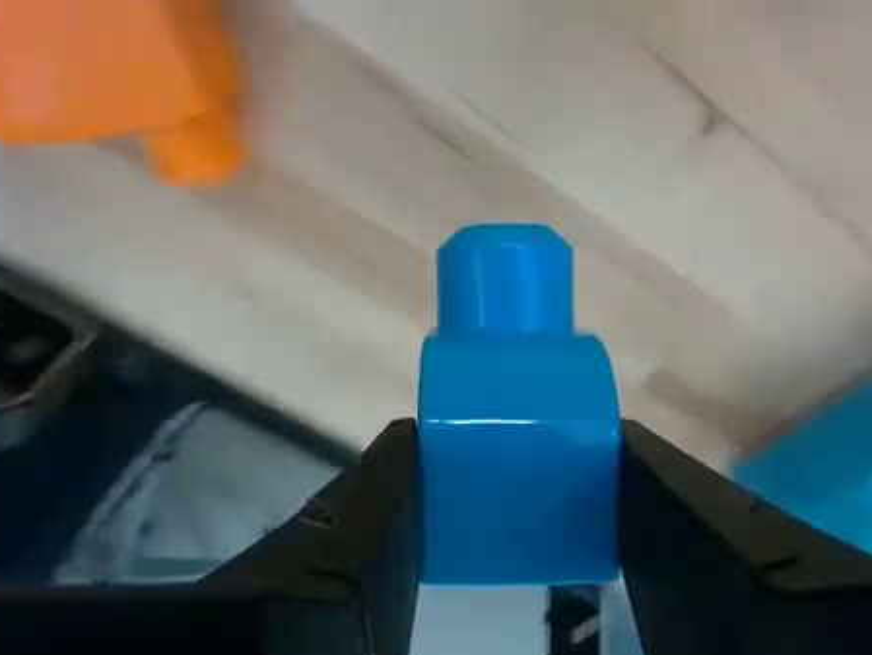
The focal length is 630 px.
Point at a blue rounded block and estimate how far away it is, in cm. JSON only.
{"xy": [519, 414], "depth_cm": 9.3}
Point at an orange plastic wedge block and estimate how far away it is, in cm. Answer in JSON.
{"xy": [6, 70], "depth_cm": 15.7}
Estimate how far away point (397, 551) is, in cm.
7.3
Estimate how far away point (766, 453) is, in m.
0.24
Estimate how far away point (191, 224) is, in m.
0.21
